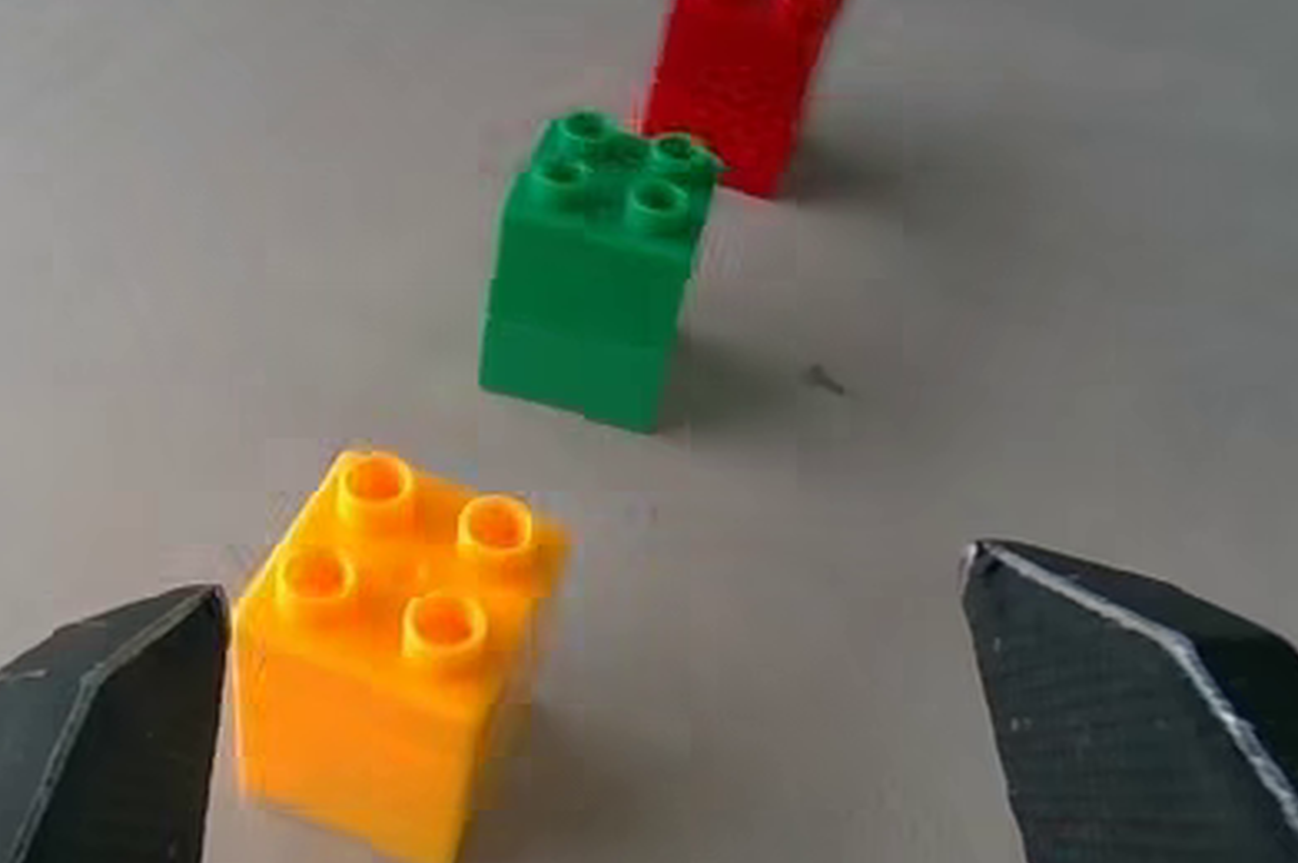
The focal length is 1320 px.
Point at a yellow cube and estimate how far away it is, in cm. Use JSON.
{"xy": [393, 619], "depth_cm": 14.7}
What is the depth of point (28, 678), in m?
0.079
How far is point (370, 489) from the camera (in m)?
0.156
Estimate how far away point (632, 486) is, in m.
0.217
